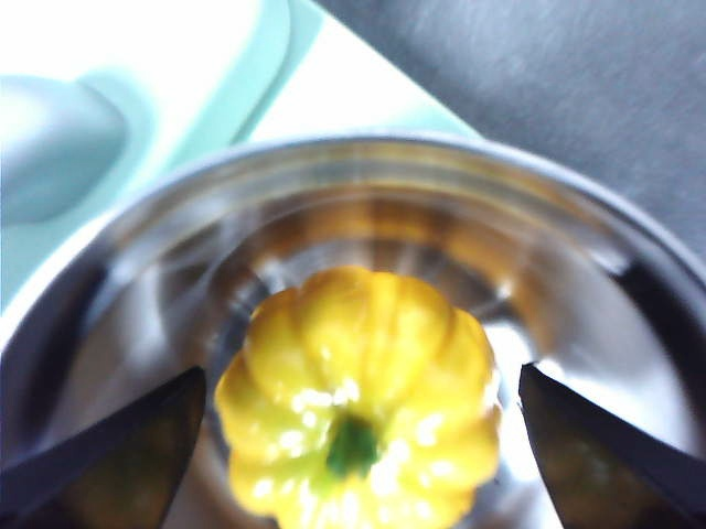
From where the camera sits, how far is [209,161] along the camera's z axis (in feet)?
0.261

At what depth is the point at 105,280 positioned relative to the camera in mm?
98

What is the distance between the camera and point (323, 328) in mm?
116

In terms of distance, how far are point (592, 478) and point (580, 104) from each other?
170 mm

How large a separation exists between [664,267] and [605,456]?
0.122 feet

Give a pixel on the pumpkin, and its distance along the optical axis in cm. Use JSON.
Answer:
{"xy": [360, 402], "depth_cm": 11.3}

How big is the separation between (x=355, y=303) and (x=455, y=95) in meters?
0.131

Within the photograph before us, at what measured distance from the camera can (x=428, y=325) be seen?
117 mm

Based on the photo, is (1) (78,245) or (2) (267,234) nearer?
(1) (78,245)

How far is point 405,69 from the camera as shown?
212 mm

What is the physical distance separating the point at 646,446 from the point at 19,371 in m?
0.113

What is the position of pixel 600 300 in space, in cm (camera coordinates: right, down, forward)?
(5.6, 0.9, 11.7)

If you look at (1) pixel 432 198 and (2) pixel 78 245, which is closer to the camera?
(2) pixel 78 245

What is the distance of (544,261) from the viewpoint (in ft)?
0.408

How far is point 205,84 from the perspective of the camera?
136 millimetres

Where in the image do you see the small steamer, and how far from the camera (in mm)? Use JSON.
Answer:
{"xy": [364, 175], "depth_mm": 89}

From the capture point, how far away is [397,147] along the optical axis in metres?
0.081

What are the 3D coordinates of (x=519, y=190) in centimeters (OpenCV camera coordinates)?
(2.9, -1.3, 9.1)

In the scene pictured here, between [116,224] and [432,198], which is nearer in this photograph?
[116,224]
